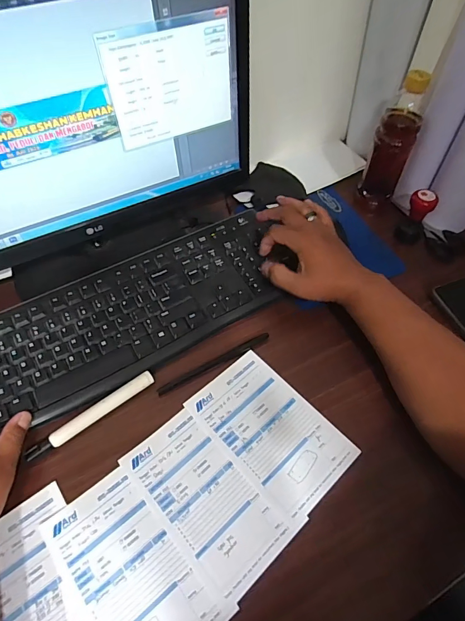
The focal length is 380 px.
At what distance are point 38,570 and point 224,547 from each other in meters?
0.165

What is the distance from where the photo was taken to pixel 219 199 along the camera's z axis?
0.619 metres

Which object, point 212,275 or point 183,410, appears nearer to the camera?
point 183,410

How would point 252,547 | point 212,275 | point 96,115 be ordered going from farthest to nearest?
point 212,275, point 96,115, point 252,547

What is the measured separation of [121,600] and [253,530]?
0.410 ft

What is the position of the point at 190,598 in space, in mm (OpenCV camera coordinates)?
(-35, 245, 325)

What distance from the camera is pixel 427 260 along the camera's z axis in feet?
1.812

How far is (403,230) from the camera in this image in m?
0.565

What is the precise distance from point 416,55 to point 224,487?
61.4 cm

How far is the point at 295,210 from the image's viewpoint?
0.491m

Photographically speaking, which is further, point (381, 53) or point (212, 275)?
point (381, 53)

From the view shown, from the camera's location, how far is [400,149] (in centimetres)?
53.1

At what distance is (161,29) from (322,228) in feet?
0.890

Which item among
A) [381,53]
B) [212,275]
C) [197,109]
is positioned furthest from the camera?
[381,53]

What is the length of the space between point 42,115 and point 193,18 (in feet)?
0.563

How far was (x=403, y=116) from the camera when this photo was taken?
504 millimetres

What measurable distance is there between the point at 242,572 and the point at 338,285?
0.984 feet

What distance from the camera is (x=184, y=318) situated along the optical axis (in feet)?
1.527

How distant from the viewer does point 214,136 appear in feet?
1.531

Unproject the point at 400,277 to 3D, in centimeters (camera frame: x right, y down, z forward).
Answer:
(23.9, -4.6, 54.2)

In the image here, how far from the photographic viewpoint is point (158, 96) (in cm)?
39.8

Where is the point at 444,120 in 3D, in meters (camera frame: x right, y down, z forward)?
(0.284, -0.254, 0.511)

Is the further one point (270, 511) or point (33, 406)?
point (33, 406)
